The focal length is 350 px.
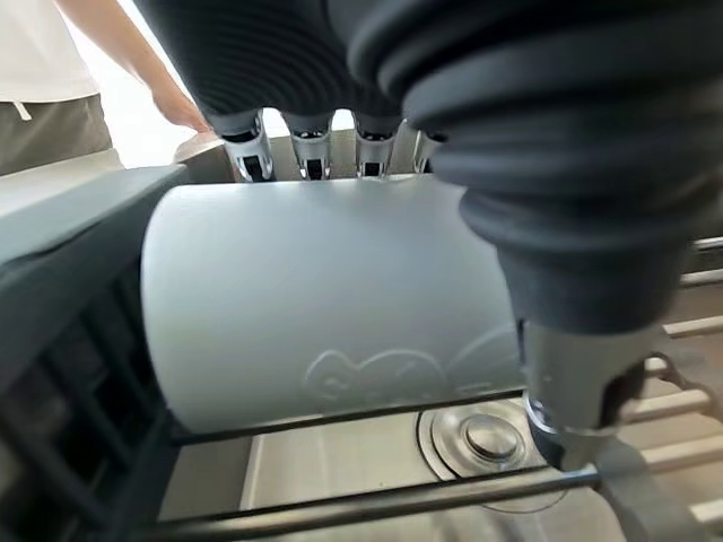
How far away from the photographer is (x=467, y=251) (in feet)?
0.310

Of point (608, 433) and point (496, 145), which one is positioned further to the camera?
point (608, 433)

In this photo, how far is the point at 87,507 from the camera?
0.265 feet

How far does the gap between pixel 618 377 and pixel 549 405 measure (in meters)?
0.016

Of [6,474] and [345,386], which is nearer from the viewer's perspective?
[6,474]

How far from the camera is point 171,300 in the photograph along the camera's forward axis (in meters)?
0.087

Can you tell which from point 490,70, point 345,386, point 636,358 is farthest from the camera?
point 345,386

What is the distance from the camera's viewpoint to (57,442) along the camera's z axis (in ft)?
0.241

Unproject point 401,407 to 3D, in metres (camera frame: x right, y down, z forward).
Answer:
(0.011, 0.037, 0.112)

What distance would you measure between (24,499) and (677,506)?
5.58 inches

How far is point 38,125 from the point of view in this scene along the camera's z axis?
1.650 ft

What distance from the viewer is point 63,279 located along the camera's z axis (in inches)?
3.02

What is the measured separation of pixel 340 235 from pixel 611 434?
8.2 centimetres

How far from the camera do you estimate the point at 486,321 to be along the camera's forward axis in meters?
0.094

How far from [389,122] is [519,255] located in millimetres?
71

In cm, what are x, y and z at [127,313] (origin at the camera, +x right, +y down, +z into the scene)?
(-6.5, 0.6, 9.7)

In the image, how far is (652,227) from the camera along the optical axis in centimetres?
5.5
